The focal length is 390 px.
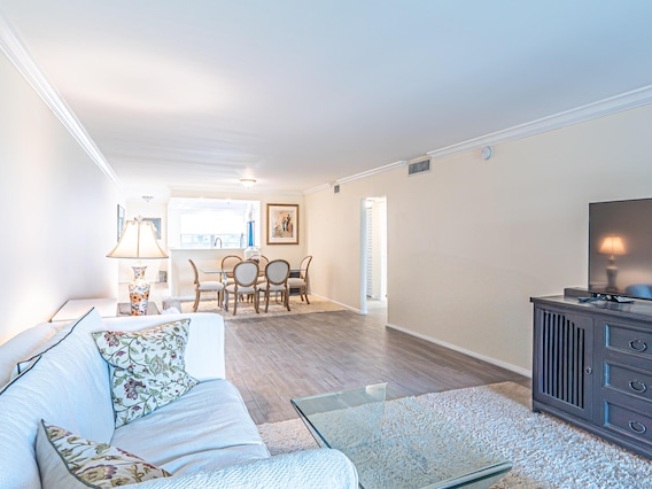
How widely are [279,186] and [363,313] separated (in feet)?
10.1

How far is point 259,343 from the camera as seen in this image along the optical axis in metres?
4.84

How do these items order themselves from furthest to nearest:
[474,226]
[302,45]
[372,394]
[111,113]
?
[474,226] > [111,113] > [372,394] > [302,45]

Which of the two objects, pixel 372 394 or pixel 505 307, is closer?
pixel 372 394

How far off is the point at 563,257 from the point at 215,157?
411cm

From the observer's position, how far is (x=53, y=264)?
2850 mm

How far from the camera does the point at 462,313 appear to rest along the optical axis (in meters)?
4.39

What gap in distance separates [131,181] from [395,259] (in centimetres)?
508

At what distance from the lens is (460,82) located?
2.62 meters

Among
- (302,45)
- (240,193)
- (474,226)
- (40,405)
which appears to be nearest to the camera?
(40,405)

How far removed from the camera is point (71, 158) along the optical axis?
349 centimetres

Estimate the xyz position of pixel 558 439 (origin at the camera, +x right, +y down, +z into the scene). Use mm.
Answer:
(1480, 1238, 2461)

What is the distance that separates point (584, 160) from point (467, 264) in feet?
5.16

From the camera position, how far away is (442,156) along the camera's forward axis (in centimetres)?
464

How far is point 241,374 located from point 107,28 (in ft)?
9.58

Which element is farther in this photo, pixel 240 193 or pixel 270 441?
pixel 240 193

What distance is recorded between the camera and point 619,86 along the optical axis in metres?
2.68

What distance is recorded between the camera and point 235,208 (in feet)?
35.2

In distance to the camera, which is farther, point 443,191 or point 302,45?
point 443,191

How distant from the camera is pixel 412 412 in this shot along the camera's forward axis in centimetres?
241

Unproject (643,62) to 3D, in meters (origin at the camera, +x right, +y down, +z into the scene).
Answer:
(1.90, -1.09, 2.31)

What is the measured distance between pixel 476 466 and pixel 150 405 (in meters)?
1.51

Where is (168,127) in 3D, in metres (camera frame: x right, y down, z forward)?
(-1.49, -1.10, 3.74)
